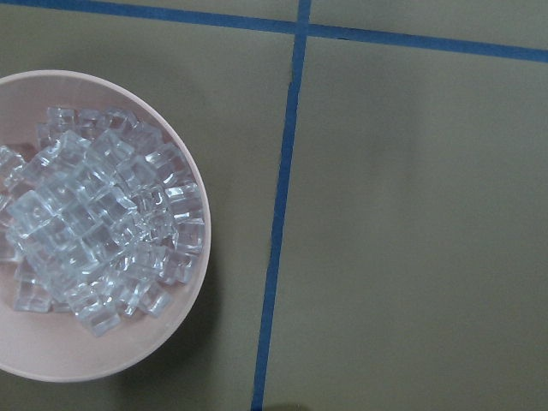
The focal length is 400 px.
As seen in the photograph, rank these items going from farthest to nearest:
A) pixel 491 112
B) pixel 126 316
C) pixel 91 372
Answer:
pixel 491 112 → pixel 126 316 → pixel 91 372

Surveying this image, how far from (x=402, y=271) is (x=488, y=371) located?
12.1cm

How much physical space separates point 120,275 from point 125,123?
0.11 meters

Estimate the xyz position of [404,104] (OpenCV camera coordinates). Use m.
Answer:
(0.111, -0.086, 0.339)

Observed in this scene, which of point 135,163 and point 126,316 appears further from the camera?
point 126,316

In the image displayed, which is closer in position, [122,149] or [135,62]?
[122,149]

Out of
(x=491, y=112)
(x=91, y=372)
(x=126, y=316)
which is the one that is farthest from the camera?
(x=491, y=112)

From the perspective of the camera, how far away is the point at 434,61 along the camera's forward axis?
33.6cm

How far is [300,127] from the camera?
13.46 inches

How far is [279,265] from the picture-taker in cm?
35.1

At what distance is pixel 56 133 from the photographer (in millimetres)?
297

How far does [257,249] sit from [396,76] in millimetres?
191

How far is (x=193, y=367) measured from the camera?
1.179 ft

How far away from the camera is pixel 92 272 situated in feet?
0.98

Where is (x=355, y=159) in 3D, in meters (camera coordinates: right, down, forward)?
(0.070, -0.039, 0.343)

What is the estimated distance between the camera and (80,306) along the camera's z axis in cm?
30.0

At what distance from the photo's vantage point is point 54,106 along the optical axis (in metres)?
0.29

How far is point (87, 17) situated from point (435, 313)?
0.40 meters

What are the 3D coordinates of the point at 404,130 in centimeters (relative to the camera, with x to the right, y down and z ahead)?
(11.1, -6.3, 34.0)

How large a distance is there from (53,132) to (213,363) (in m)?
0.24

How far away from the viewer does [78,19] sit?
339 millimetres

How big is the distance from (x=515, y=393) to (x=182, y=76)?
40.9 cm
